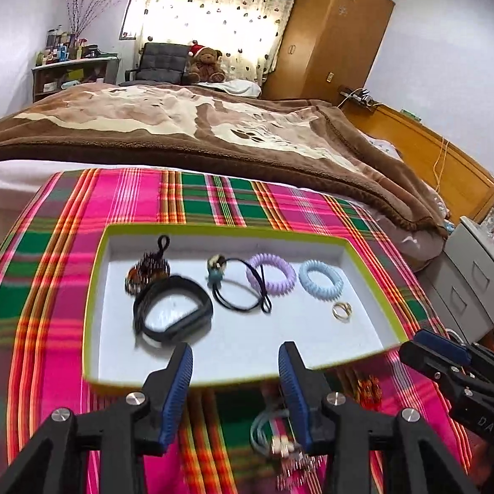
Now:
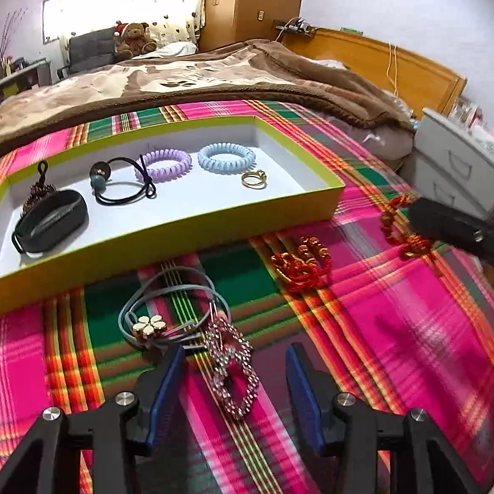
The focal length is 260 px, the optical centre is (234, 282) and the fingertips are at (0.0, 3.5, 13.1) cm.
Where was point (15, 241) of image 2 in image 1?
[138, 326]
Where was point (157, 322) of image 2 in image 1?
[288, 445]
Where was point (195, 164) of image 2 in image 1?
[297, 281]
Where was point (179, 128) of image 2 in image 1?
[287, 237]
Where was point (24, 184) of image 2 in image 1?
[125, 239]
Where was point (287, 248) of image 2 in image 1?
[359, 381]
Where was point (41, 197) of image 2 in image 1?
[156, 274]
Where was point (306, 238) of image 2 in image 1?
[372, 378]
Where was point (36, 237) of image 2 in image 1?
[169, 334]
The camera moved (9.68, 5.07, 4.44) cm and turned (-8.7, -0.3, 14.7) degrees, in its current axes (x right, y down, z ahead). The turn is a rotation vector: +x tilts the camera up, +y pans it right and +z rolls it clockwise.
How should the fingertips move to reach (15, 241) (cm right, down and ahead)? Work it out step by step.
Match in image 1: (138, 326)
Lens distortion: too large to triangulate
Depth by eye: about 13.6 cm
Right of the camera: about -15.8 cm
Down from the camera: about -2.9 cm
From the fingertips = (right, down, depth) - fingertips = (-15.8, -2.9, 13.6) - (0.0, 3.5, 13.1) = (-15.8, -6.4, 0.5) cm
Between the fingers? no
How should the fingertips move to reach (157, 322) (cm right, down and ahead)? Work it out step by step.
Match in image 1: (288, 445)
Lens distortion: too large to triangulate
Depth by eye: about 11.8 cm
Right of the camera = (x - centre x) * depth / focal length = (157 - 234) * 11.8 / 260 = -3.5 cm
Down from the camera = (y - centre y) * depth / focal length = (322 - 282) * 11.8 / 260 = 1.8 cm
From the fingertips = (right, down, depth) - fingertips = (-3.5, 1.8, 11.8) - (0.0, 3.5, 13.1) = (-3.5, -1.7, -1.3) cm
Between the fingers? no
